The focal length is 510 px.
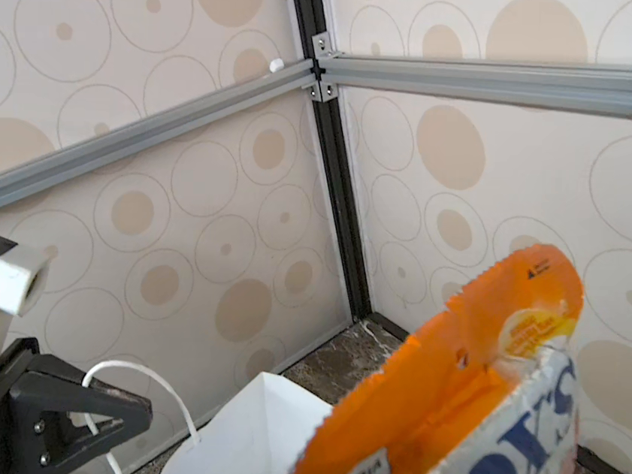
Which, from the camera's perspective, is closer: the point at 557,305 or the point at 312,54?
the point at 557,305

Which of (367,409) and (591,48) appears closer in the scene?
(367,409)

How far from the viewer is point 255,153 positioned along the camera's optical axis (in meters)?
0.759

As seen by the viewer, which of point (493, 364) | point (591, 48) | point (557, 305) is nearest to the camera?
point (493, 364)

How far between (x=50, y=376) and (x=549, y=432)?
279 mm

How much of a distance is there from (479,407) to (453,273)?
2.060ft

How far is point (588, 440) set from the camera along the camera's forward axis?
0.657 metres

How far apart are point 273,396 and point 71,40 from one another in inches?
17.62

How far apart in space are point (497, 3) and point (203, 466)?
483mm

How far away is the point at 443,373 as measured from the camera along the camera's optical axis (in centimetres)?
12.7

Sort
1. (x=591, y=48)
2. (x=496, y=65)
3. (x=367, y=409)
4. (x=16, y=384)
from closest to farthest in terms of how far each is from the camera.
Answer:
1. (x=367, y=409)
2. (x=16, y=384)
3. (x=591, y=48)
4. (x=496, y=65)

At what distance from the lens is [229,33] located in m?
0.682

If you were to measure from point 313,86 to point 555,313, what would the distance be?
642 mm

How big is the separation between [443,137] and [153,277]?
0.436 meters

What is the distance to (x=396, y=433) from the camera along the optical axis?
11.5 centimetres

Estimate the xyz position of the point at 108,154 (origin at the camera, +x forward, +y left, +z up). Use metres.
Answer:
(0.604, 0.258, 0.096)

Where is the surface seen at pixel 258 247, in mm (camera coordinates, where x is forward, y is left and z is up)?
(810, 96, -16)

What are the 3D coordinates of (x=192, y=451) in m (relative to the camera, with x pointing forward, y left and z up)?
(0.374, 0.094, -0.151)

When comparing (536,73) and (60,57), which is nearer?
(536,73)

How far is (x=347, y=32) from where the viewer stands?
707 millimetres

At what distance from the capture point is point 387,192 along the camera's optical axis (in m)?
0.785

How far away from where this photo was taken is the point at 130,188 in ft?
2.159

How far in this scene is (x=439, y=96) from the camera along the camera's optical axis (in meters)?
0.625
